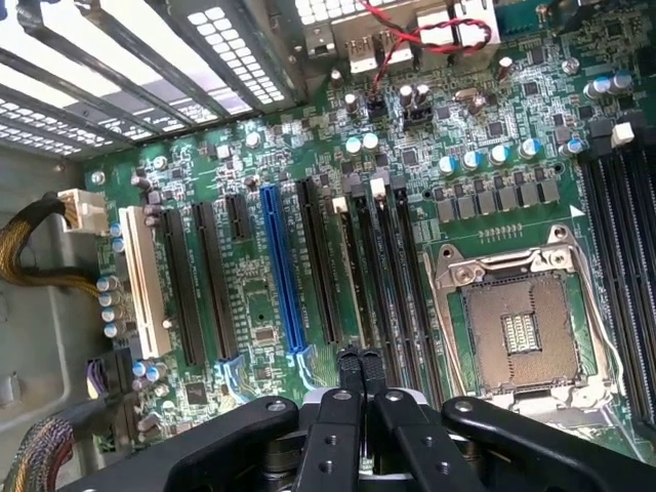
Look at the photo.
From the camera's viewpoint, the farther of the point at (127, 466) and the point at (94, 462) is the point at (94, 462).
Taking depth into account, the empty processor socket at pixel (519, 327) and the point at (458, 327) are 3.0 cm apart.
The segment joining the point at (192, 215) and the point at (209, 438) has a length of 16.8 cm.
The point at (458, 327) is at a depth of 20.9 cm.
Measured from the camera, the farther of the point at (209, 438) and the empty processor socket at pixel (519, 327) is the empty processor socket at pixel (519, 327).
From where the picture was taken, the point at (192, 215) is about 23.4 cm away.
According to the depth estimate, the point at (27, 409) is 19.1 cm from the camera.
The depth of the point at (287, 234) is 22.5 cm.
